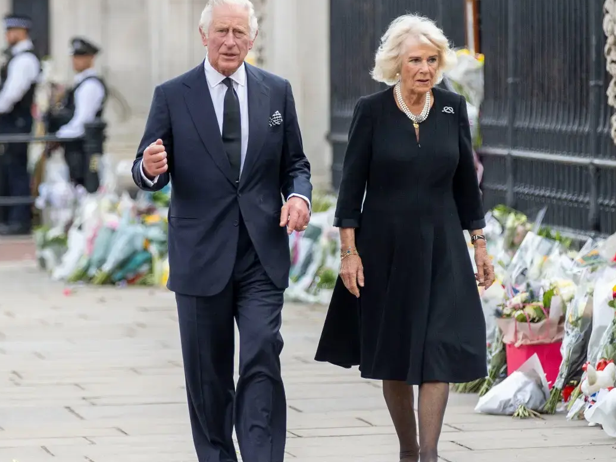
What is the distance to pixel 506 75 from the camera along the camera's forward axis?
69.4 feet

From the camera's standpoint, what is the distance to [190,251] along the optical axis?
34.1 ft

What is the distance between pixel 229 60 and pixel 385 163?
74 centimetres

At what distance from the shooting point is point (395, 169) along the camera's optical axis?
35.2ft

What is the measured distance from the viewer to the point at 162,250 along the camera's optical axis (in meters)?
24.7

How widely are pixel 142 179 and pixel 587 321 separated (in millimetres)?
3956

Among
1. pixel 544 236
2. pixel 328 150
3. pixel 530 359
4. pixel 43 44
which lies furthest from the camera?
pixel 43 44

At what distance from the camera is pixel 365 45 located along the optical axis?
90.3ft

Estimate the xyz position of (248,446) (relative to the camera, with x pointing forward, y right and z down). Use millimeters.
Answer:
(10286, -199, 720)

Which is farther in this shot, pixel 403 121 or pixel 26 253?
pixel 26 253

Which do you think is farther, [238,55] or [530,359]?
[530,359]

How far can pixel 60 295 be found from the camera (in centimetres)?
2359

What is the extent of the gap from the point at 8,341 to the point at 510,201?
3982mm

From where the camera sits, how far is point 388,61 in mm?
10793

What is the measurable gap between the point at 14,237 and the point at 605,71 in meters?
16.7

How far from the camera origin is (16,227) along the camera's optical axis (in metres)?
34.1

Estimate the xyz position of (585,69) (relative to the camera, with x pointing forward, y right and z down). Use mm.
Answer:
(18470, 1670, -969)

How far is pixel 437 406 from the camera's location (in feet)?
34.7

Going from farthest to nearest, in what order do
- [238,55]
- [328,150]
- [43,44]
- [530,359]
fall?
[43,44] > [328,150] > [530,359] > [238,55]

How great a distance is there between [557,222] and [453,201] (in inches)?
345

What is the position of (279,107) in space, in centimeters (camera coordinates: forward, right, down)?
(1065, -10, -43)

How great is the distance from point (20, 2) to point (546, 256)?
4043 centimetres

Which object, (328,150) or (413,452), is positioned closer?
(413,452)
